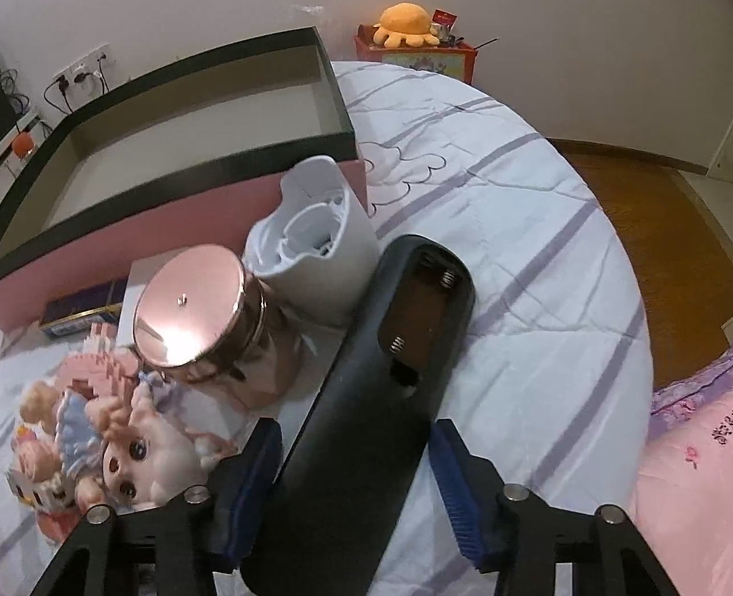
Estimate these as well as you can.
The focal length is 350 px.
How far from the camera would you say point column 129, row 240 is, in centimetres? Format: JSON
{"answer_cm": 14.0}
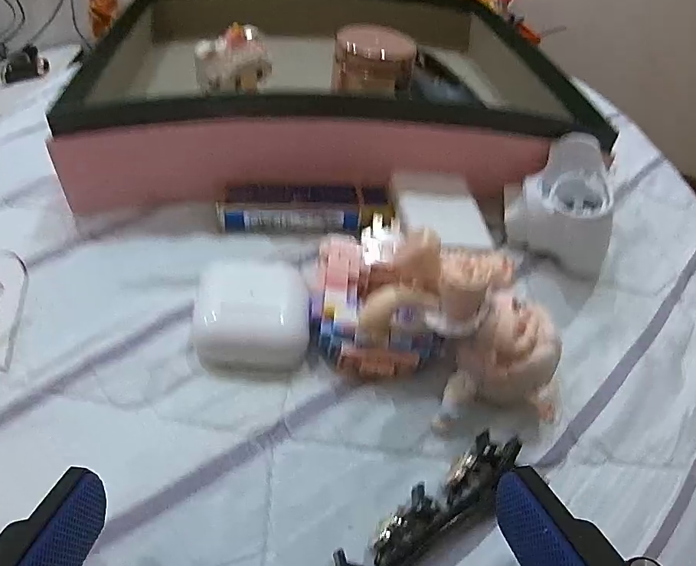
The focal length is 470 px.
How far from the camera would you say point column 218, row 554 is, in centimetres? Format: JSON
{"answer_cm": 11.9}
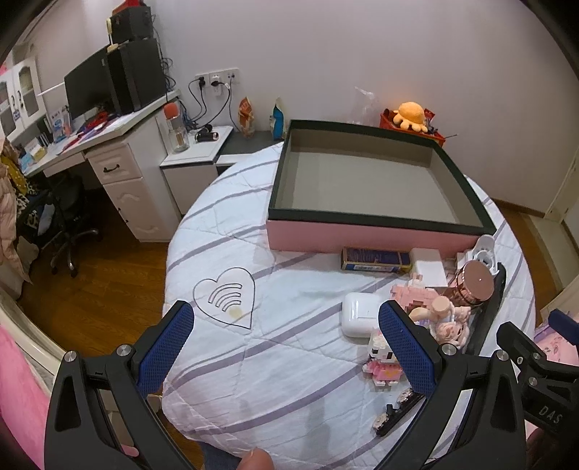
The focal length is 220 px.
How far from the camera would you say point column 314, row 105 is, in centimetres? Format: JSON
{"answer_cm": 103.0}
